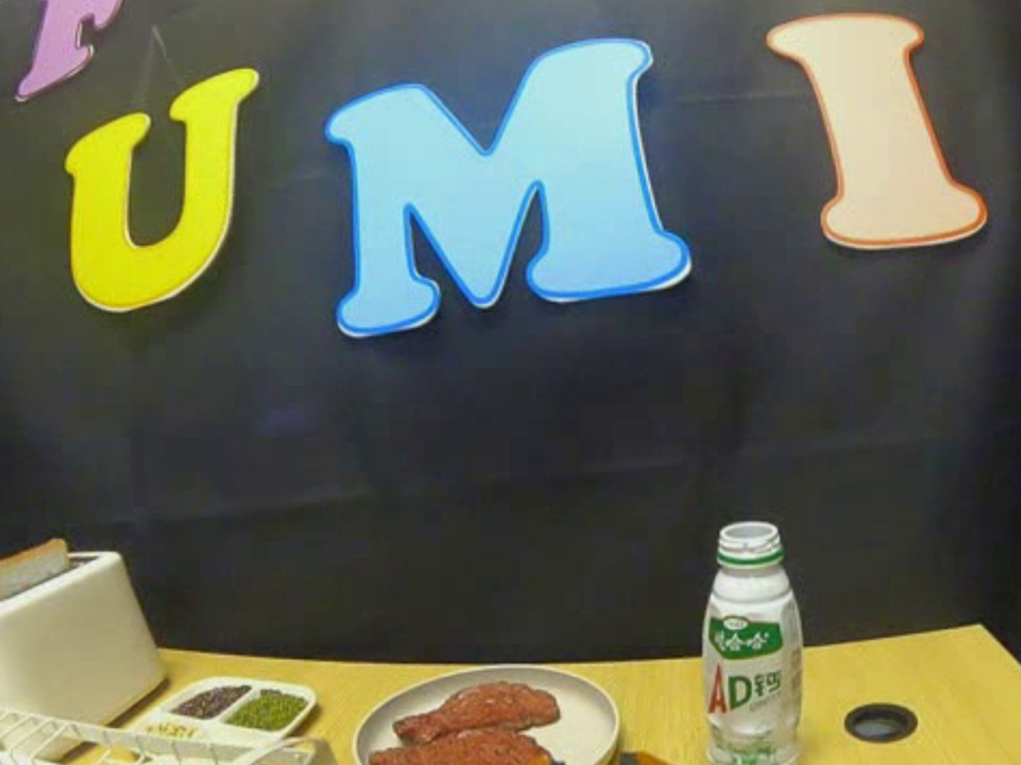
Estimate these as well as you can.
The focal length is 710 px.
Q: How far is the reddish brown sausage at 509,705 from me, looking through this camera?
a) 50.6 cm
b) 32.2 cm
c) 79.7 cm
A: a)
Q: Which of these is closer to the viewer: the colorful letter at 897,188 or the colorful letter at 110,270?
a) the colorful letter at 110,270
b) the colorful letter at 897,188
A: b)
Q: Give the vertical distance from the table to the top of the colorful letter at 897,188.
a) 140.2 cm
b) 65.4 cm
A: b)
